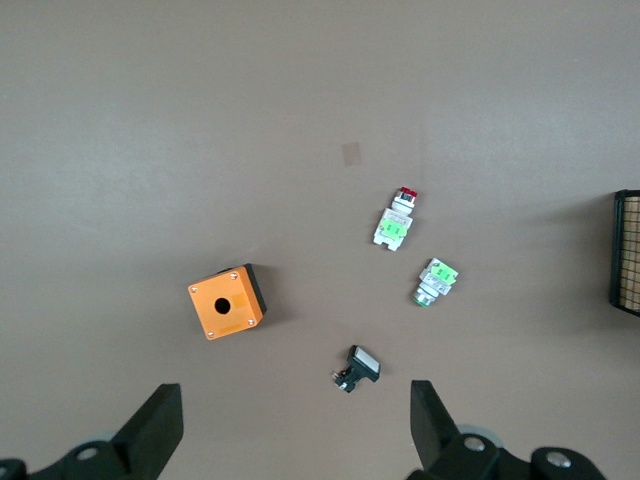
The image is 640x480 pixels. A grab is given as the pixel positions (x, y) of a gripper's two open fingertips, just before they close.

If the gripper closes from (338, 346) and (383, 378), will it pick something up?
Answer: Yes

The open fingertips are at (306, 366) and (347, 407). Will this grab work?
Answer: No

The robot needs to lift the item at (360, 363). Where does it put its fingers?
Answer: [[338, 342], [377, 386]]

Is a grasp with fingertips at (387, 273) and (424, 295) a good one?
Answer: No

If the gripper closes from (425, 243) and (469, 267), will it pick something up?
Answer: No

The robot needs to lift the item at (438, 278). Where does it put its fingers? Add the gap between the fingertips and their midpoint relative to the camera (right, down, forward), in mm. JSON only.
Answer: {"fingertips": [[411, 304], [449, 258]], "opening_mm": 82, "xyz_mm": [148, 52, 535]}

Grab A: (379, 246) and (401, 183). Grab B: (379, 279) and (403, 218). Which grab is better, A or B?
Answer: A

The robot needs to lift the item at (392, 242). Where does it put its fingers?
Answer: [[376, 209], [415, 225]]

